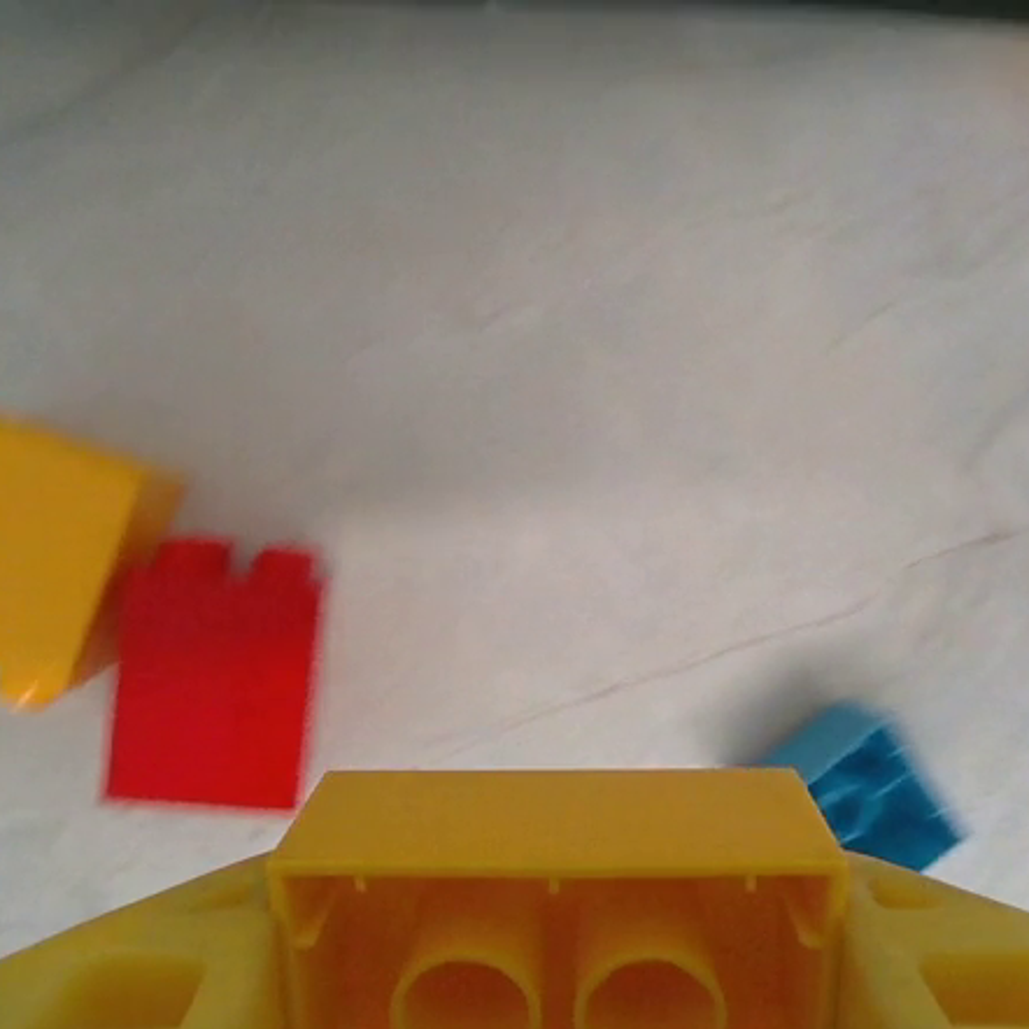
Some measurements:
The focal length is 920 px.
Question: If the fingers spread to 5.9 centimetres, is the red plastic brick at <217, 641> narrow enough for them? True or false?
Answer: True

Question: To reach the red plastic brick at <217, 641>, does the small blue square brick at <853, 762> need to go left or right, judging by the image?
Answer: Left

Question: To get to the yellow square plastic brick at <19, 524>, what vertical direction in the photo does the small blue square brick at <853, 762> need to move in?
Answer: Up

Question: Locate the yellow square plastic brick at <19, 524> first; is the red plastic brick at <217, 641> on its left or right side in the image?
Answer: Right

